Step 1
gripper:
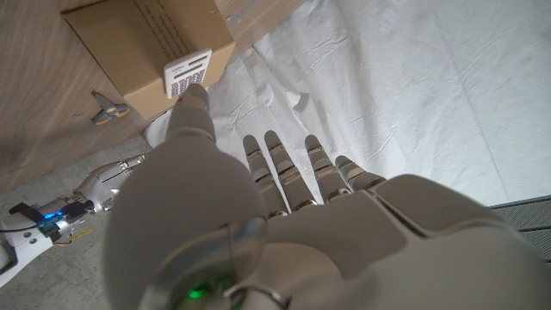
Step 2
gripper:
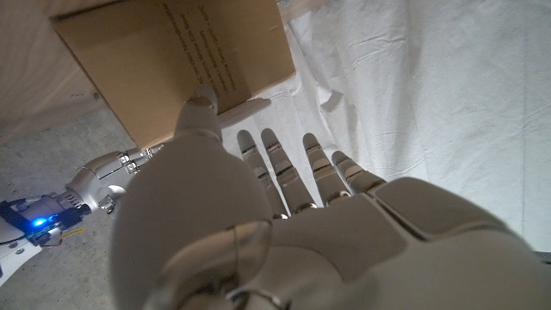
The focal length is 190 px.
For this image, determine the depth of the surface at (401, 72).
I'd estimate 53.4 centimetres.
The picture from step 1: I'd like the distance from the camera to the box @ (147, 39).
21.6 centimetres.
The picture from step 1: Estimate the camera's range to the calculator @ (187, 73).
Around 23.3 centimetres.
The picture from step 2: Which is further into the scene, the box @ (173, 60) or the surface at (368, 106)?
The surface at (368, 106), I'd say.
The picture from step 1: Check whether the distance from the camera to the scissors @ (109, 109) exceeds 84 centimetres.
no
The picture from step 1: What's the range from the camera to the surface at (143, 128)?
Its depth is about 87.7 centimetres.
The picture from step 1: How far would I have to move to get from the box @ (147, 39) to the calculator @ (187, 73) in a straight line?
My estimate is 5.0 centimetres.
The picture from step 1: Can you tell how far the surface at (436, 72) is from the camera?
Looks like 57.1 centimetres.
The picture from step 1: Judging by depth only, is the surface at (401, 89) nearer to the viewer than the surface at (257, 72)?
yes
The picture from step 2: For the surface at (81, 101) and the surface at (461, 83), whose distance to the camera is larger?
That would be the surface at (461, 83).
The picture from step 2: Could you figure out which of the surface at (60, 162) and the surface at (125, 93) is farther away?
The surface at (60, 162) is further away.
